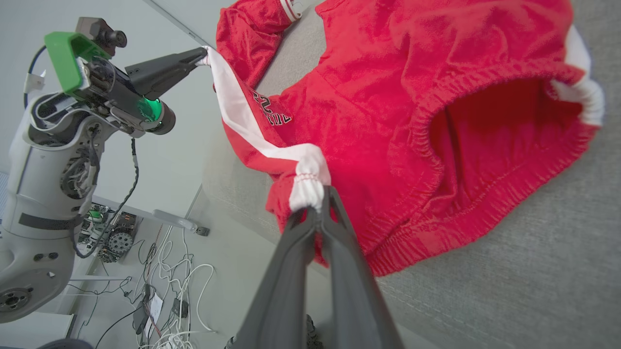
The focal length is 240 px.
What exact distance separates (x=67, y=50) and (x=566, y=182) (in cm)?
35.8

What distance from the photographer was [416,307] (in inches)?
6.61

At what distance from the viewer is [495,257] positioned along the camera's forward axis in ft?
0.413

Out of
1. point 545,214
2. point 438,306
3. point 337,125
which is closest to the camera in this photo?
point 545,214

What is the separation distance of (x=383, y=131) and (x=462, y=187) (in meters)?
0.064

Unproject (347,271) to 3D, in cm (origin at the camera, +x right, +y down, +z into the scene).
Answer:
(1.1, 2.7, 6.6)

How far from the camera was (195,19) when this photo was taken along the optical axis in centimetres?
105.8

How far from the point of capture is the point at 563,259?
0.342ft

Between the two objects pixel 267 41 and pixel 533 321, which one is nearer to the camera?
pixel 533 321

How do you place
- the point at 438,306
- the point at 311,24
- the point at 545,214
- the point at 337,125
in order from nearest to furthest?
the point at 545,214 < the point at 438,306 < the point at 337,125 < the point at 311,24

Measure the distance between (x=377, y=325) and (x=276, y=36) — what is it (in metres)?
0.459

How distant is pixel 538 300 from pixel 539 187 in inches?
2.17

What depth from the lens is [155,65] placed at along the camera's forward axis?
23.7 cm

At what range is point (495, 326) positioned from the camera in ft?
0.418

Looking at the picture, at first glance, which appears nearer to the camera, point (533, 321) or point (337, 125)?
point (533, 321)

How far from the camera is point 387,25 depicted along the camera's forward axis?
0.688 feet

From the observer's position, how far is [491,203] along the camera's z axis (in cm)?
12.5

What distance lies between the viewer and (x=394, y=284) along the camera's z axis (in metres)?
0.178

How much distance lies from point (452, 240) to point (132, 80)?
30.2 centimetres

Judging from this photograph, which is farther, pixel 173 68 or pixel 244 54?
pixel 244 54

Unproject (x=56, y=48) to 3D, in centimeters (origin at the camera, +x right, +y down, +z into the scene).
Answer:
(-21.8, -10.8, 19.3)

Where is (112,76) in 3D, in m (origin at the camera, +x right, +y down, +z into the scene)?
(-0.184, -0.092, 0.217)

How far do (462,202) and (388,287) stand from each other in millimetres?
91
